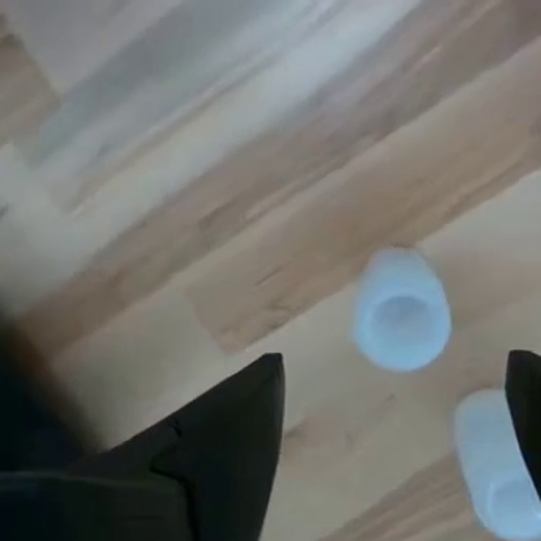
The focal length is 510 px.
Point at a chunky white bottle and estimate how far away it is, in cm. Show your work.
Location: (400, 331)
Edge pixels: (355, 309), (449, 309)
Span in the image = 449 - 355 = 94 px
Physical span ≈ 3.0 cm
Distance = focal length × physical span / span in the image = 510 × 3.0 / 94 = 16.3 cm
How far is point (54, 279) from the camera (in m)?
0.227
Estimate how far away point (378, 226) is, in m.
0.213
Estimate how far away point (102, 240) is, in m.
0.222
